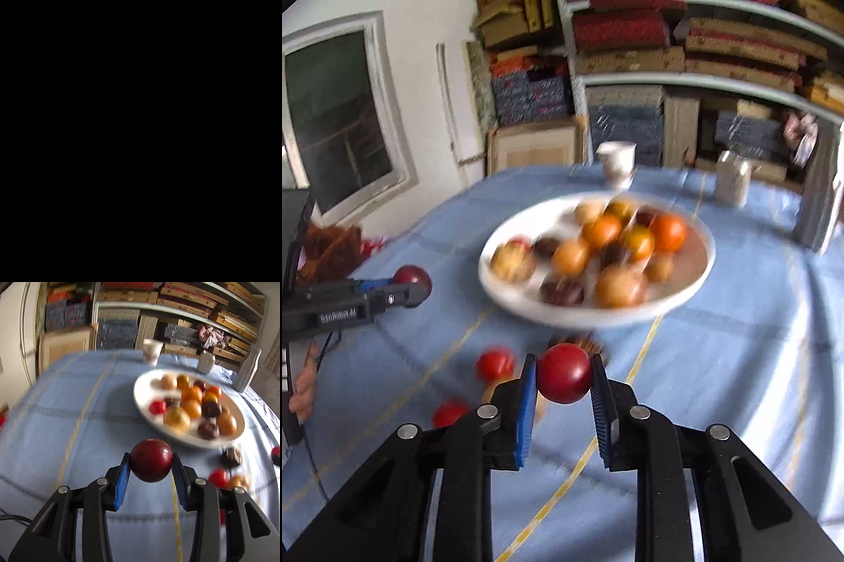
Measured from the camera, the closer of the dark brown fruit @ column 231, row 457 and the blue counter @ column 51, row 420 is the dark brown fruit.
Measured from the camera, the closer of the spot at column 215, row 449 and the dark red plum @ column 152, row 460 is the dark red plum @ column 152, row 460.
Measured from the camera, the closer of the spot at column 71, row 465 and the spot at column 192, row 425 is the spot at column 71, row 465.
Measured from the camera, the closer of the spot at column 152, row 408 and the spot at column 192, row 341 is the spot at column 152, row 408.
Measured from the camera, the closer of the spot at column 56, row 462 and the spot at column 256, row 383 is the spot at column 56, row 462.
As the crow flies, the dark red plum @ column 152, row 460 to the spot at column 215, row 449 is 6.5 inches.
